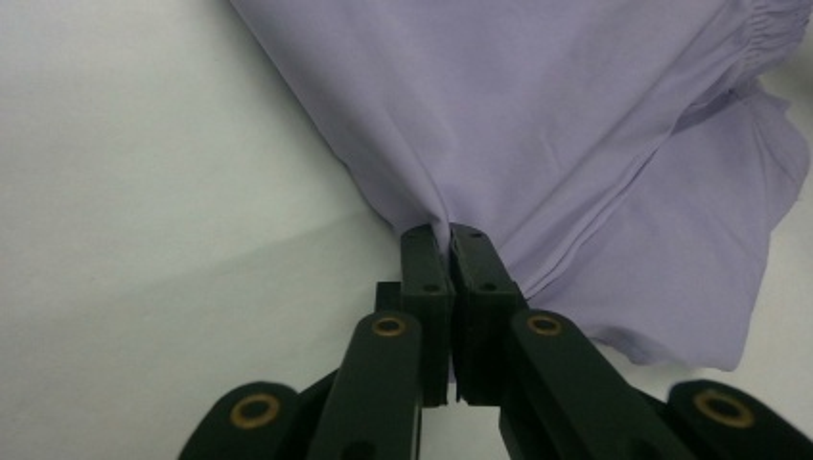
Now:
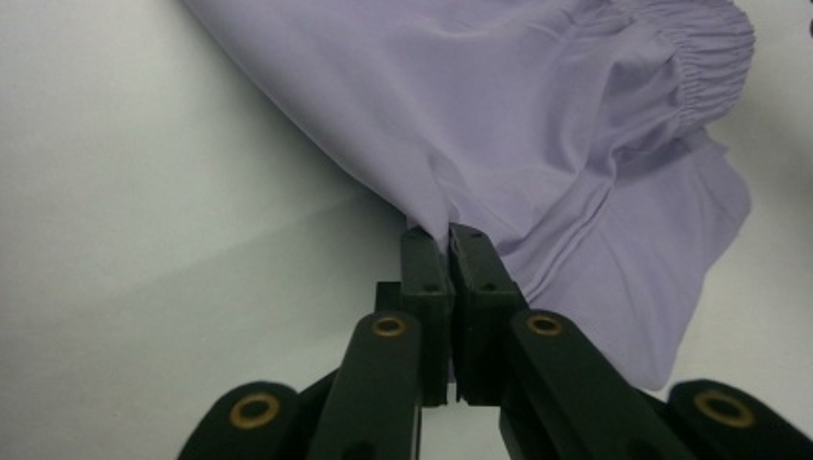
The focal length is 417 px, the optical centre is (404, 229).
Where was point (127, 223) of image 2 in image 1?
[46, 163]
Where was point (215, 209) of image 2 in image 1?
[169, 152]
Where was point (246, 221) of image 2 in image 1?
[209, 169]
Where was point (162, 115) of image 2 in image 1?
[99, 26]
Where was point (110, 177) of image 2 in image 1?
[22, 100]
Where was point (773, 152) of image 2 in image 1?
out of view
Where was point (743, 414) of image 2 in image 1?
on the gripper
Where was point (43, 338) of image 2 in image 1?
out of view
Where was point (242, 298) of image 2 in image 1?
[201, 267]
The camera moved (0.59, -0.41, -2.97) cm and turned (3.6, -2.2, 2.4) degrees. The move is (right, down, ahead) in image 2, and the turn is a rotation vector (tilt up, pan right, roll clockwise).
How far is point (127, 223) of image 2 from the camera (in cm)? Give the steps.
Same point in image 1: (46, 163)
Lens distortion: small
Without the rotation = (46, 163) rotated by (-3.6, 2.2, -2.4) degrees = (73, 205)
Parallax in x = 73 - 127 = -54 px
Pixels from centre = 73 - 404 = -331 px
Depth = (focal length * move right - pixels from centre * move ahead) / parallax = (417 * 0.59 - (-331) * (-2.97)) / (-54) = (246.03 - 983.07) / (-54) = -737.04 / (-54) = 13.6 cm
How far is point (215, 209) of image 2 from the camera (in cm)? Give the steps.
Same point in image 1: (169, 152)
Lens distortion: small
Without the rotation = (169, 152) rotated by (-3.6, 2.2, -2.4) degrees = (189, 189)
Parallax in x = 189 - 215 = -26 px
Pixels from centre = 189 - 404 = -215 px
Depth = (focal length * move right - pixels from centre * move ahead) / parallax = (417 * 0.59 - (-215) * (-2.97)) / (-26) = (246.03 - 638.55) / (-26) = -392.52 / (-26) = 15.1 cm
